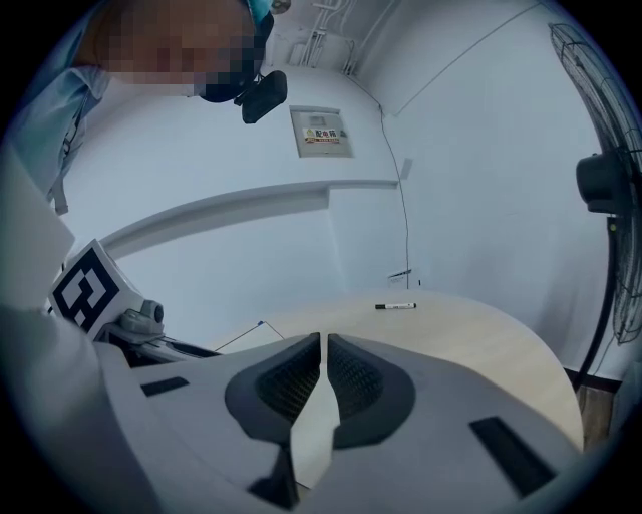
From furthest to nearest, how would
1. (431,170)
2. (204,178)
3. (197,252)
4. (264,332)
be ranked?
1. (431,170)
2. (197,252)
3. (204,178)
4. (264,332)

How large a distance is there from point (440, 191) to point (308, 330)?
4.515 feet

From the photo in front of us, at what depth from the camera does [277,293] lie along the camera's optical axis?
106.4cm

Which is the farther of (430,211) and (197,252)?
(430,211)

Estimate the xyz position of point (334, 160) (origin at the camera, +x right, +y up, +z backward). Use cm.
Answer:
(7.4, 74.8, -105.9)

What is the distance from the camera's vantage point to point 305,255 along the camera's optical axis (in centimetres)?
113.7

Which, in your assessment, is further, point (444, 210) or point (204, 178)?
point (444, 210)

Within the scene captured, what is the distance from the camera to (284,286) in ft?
3.55

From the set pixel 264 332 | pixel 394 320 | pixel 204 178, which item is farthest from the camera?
pixel 204 178

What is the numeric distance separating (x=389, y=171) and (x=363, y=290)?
3.573 ft

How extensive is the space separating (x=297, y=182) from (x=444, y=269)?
4.586ft

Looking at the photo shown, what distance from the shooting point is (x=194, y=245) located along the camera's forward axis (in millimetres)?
893

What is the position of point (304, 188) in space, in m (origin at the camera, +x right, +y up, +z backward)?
(-0.155, 0.517, -1.084)

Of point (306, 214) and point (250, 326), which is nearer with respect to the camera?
point (250, 326)

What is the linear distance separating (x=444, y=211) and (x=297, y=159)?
122.4 centimetres

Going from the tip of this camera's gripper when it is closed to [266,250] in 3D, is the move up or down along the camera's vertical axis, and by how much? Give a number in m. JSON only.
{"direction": "up", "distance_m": 0.096}

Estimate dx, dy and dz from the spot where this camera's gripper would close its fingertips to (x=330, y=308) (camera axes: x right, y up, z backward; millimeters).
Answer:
(33, -188, -567)

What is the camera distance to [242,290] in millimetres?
990

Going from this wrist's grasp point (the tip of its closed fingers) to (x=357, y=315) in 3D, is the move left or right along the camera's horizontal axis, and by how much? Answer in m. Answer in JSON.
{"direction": "right", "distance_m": 0.130}

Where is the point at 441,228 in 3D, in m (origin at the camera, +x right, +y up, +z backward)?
(0.983, 0.236, -1.078)

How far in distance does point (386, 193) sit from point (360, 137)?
1.883 feet

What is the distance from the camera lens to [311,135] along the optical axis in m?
1.06

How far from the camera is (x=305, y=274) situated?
1132mm

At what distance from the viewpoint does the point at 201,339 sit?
0.87 meters

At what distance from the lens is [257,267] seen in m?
1.03

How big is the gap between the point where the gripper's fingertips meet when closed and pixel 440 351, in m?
0.34

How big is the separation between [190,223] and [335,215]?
1110mm
